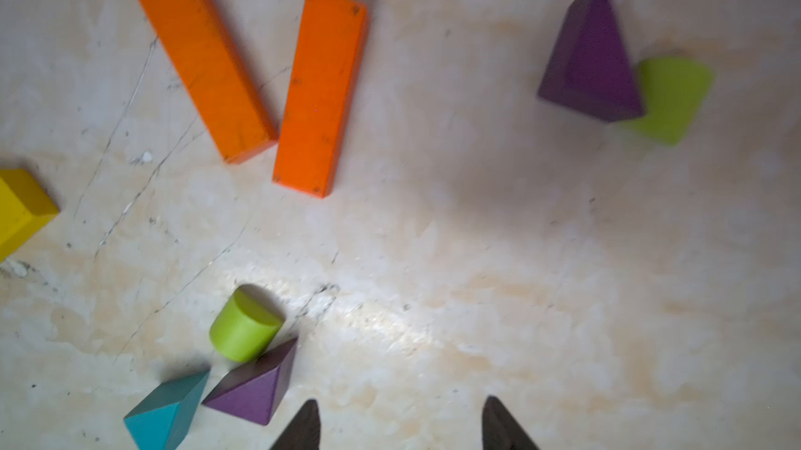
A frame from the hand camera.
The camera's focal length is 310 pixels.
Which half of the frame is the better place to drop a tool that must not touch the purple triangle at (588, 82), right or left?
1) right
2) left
2)
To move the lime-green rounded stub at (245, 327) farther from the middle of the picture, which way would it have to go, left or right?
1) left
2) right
1)
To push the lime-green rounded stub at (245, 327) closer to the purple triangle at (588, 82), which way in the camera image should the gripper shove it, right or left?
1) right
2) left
1)
